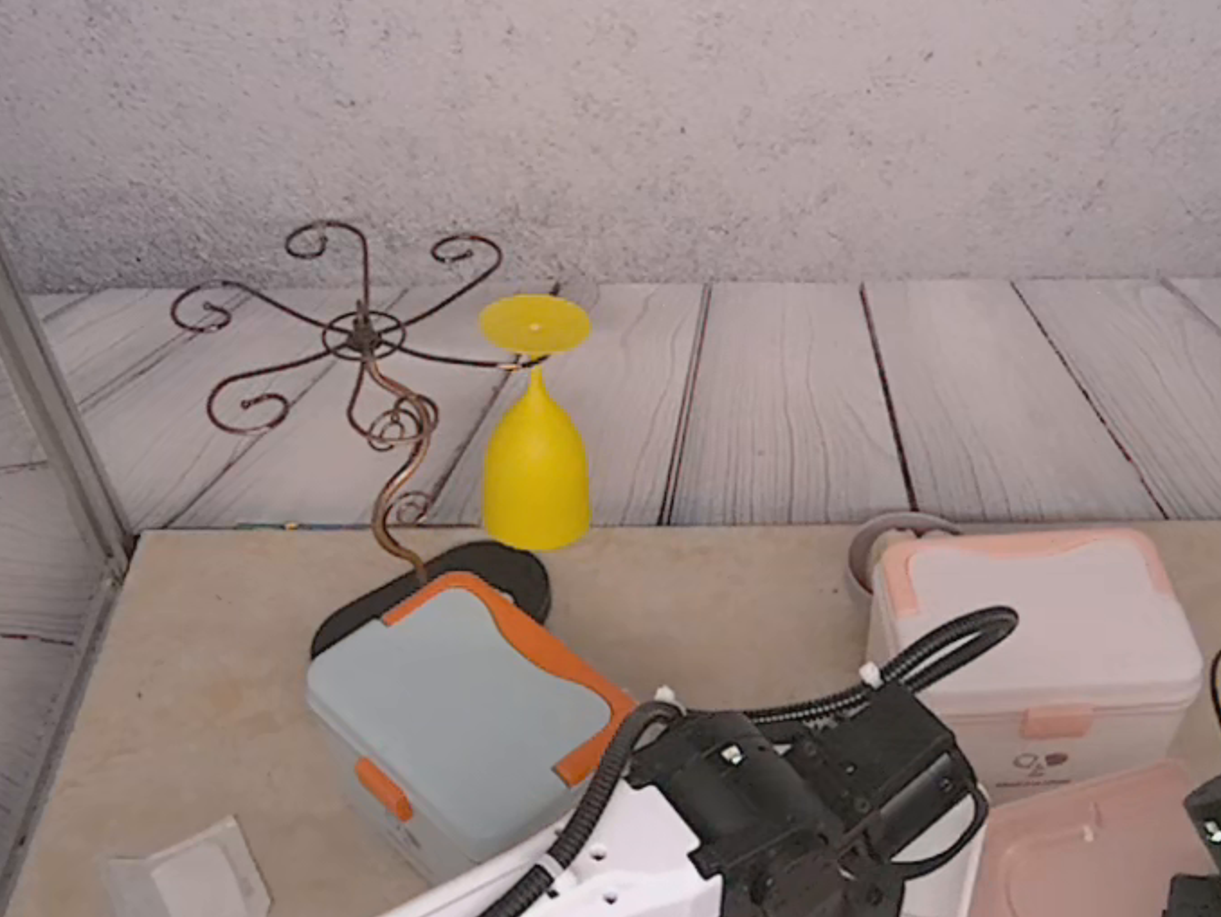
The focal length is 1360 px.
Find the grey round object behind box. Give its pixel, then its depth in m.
(865, 532), 1.146 m
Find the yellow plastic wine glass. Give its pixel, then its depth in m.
(539, 487), 0.983 m
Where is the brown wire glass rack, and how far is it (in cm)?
(368, 337), 92.4 cm
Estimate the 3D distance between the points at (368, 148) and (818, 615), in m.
0.516
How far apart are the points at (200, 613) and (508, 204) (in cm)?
45.7
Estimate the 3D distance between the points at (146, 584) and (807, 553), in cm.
59.4
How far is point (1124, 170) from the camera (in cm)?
101.0
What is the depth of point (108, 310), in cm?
108.9
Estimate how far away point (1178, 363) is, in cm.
114.4
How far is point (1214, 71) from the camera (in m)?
0.951
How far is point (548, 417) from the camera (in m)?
0.958
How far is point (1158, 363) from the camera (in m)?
1.145
